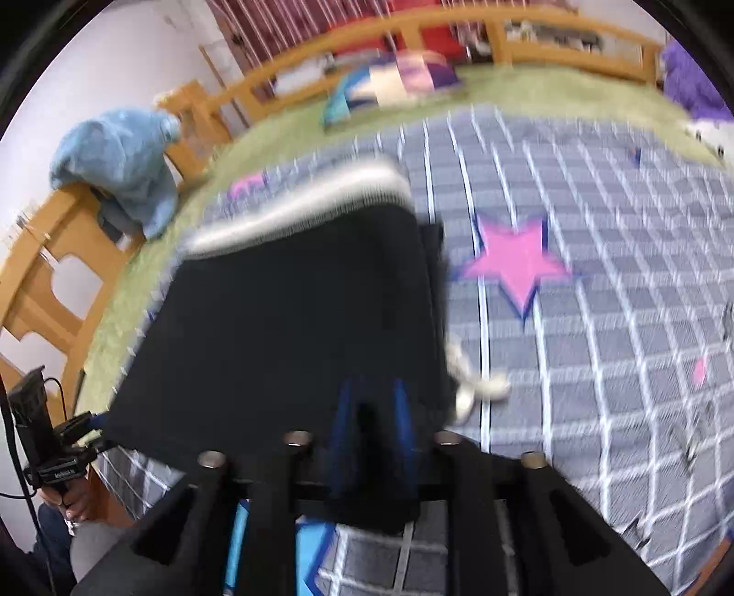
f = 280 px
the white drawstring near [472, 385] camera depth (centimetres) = 16.9
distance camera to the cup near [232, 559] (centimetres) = Not in this picture.
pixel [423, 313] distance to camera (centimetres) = 15.6
